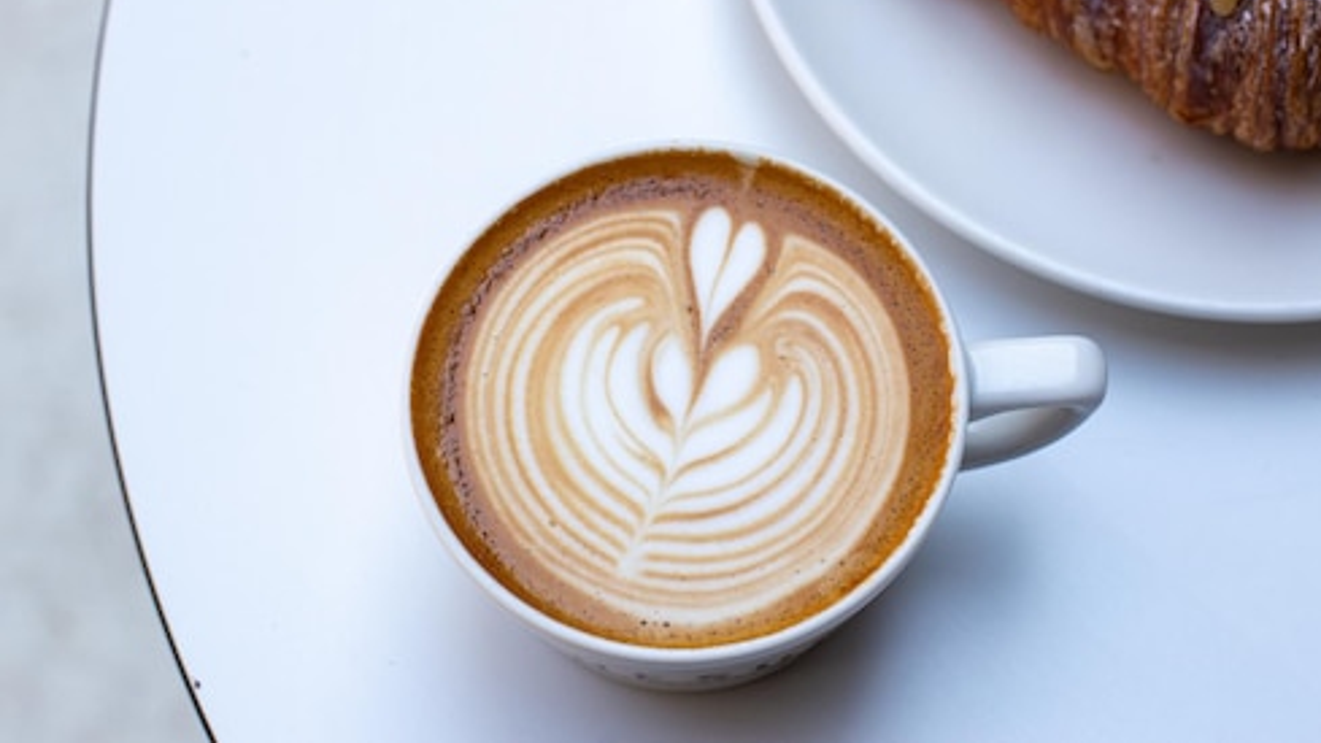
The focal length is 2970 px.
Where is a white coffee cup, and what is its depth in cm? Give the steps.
Position in the image: (706, 409)
Edge pixels: (414, 441), (1100, 371)
Span in the image = √((1100 − 414)² + (441 − 371)²) = 690 px
True span ≈ 11.7 cm
Distance = focal length × true span / span in the image = 2970 × 11.7 / 690 = 50.4 cm
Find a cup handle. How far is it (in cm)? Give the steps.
Position in the image: (1027, 393)
Edge pixels: (963, 441), (1098, 347)
Span in the image = √((1098 − 963)² + (441 − 347)²) = 165 px
True span ≈ 2.8 cm
Distance = focal length × true span / span in the image = 2970 × 2.8 / 165 = 50.4 cm
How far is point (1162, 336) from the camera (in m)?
0.57
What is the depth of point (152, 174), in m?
0.58
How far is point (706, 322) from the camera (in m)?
0.51
